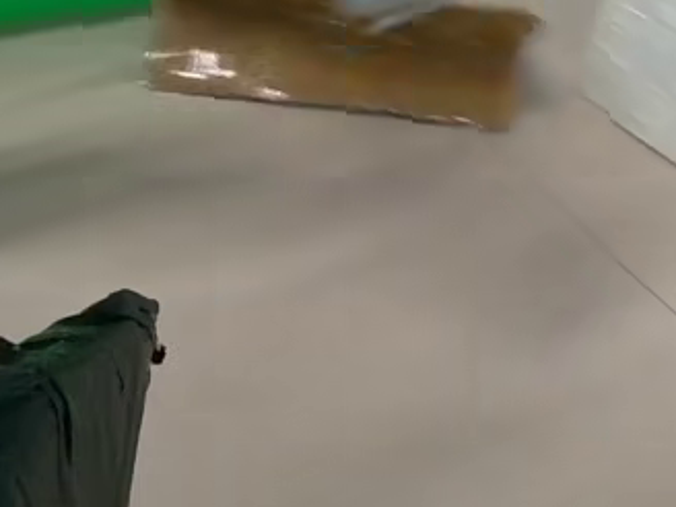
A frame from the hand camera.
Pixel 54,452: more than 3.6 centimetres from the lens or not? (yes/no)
yes
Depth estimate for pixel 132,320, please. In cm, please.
9.0 centimetres, roughly.
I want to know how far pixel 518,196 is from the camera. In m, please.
The depth is 0.355 metres.
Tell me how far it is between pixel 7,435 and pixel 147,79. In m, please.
Roughly 0.370 metres.
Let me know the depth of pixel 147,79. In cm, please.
Close to 41.2 centimetres.
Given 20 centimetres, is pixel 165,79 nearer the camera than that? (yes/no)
no
